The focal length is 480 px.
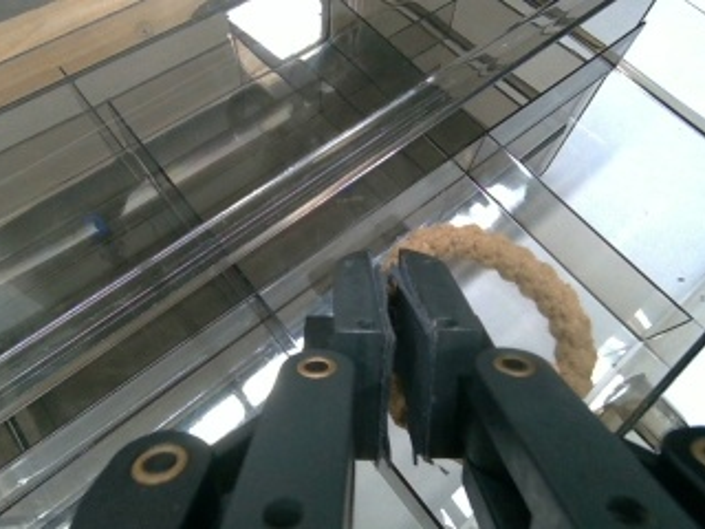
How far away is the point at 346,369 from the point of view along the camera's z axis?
0.232 feet

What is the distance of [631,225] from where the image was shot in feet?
0.727

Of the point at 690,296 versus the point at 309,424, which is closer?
the point at 309,424

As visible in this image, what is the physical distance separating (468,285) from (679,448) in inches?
5.75

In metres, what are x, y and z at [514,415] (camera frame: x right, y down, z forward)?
(0.021, 0.019, 0.062)

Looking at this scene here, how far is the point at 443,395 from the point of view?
0.258 ft

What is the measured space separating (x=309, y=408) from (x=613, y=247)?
197 mm

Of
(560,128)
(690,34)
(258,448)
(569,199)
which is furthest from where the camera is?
(690,34)

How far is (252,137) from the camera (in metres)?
0.228

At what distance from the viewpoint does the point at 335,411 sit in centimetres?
6.2

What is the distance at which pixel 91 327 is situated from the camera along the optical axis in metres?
0.079

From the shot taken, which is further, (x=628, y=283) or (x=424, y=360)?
(x=628, y=283)

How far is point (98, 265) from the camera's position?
195 millimetres

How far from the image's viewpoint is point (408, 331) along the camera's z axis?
88mm

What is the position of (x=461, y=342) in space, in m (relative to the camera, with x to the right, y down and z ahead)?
(0.017, 0.013, 0.077)

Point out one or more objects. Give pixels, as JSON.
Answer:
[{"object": "tan braided rope ring", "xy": [543, 289]}]

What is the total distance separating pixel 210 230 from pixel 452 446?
2.28 inches

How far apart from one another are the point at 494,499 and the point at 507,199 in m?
0.176
